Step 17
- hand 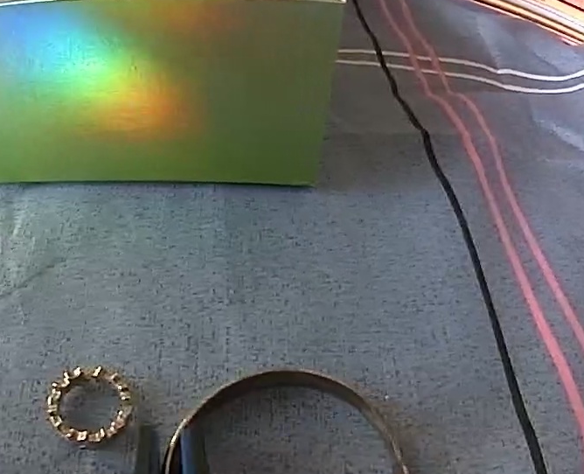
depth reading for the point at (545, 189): 22.8 cm
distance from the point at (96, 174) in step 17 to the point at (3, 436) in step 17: 10.0 cm
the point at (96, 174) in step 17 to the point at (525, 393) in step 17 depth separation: 3.3 cm
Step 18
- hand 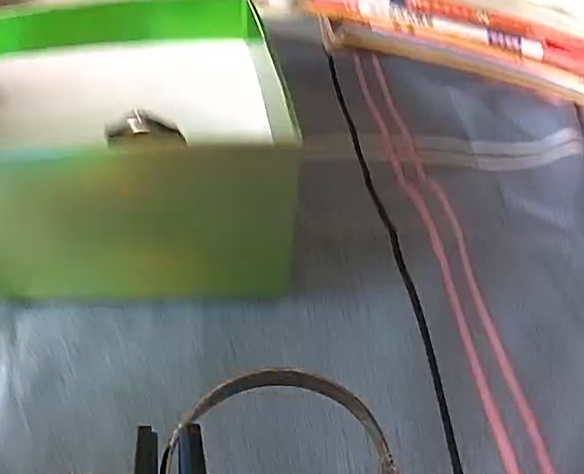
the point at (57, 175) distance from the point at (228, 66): 20.4 cm
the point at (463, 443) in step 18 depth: 17.5 cm
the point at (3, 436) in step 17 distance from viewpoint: 11.5 cm
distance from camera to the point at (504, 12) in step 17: 37.4 cm
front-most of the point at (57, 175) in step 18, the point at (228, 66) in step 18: the point at (57, 175) in step 18
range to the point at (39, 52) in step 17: 14.6 cm
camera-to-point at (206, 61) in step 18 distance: 34.3 cm
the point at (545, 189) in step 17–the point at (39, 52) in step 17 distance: 21.1 cm
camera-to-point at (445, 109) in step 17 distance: 26.0 cm
